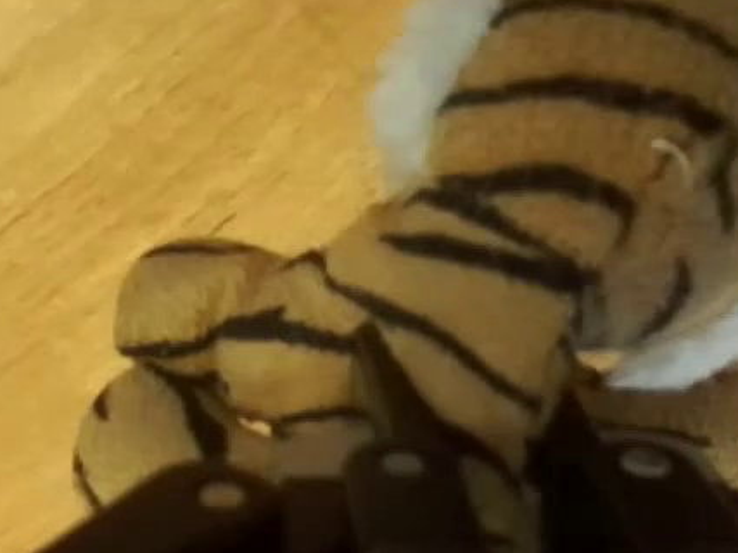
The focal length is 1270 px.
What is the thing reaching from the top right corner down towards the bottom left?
A striped toy tiger

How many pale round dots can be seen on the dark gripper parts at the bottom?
There are three pale round dots.

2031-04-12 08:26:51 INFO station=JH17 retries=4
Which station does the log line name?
The log line names station JH17.

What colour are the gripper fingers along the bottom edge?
The gripper fingers are black.

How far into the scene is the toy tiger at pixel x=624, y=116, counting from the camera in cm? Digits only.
14.5

